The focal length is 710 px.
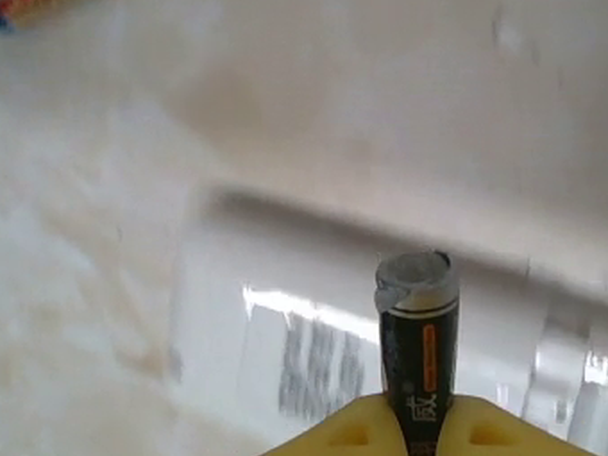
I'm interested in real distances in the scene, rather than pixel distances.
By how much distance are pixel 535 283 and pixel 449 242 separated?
0.02 meters

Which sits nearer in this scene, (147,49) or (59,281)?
(147,49)

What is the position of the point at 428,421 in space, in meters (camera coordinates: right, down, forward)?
(0.015, 0.023, 0.084)

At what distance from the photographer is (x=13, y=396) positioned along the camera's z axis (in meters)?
0.25

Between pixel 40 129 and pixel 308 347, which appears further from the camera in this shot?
pixel 40 129

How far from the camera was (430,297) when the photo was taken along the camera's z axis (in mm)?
80

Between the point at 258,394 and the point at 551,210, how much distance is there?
0.272ft

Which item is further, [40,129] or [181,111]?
[40,129]

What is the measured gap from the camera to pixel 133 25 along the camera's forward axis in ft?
0.64

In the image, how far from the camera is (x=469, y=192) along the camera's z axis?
0.524ft

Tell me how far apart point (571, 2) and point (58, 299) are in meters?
0.17

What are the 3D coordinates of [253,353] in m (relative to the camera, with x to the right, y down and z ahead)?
(-0.012, 0.030, 0.176)

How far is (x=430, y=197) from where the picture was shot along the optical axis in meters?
0.17

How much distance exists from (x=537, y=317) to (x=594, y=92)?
0.164 ft

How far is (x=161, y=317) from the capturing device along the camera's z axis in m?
0.21

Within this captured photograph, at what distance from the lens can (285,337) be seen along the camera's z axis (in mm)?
170

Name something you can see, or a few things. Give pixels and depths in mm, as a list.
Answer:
- dark battery (419, 319): 80 mm
- remote (306, 354): 168 mm

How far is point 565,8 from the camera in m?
0.14
